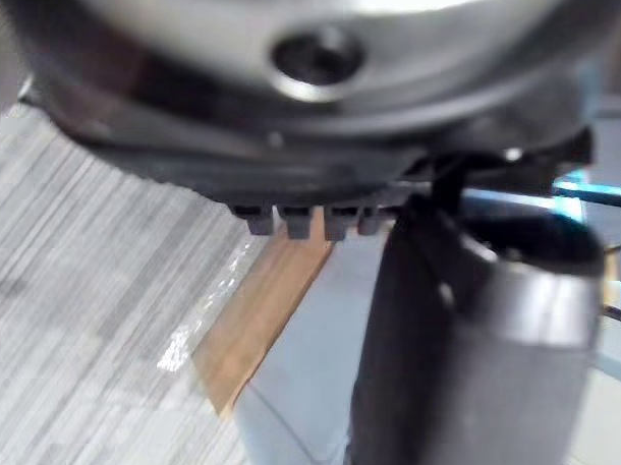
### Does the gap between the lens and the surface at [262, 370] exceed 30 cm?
yes

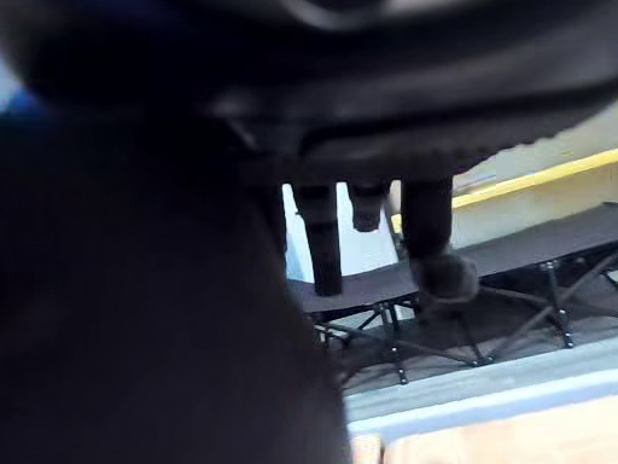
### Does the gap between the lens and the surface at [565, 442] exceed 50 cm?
no

